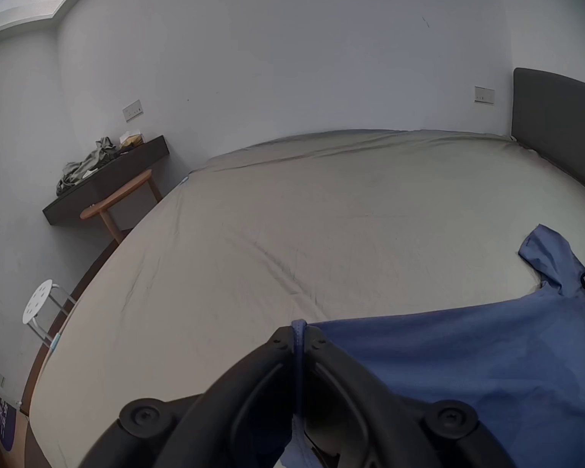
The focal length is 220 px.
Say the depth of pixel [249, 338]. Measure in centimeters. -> That's 27.9 cm.
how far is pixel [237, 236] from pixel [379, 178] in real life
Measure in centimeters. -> About 42.5 cm.
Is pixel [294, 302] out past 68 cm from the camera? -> no
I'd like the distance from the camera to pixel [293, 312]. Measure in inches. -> The camera is 11.9 in from pixel [293, 312].
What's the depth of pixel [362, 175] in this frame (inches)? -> Depth: 24.6 in.
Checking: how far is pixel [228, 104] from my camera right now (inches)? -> It's about 40.8 in away.
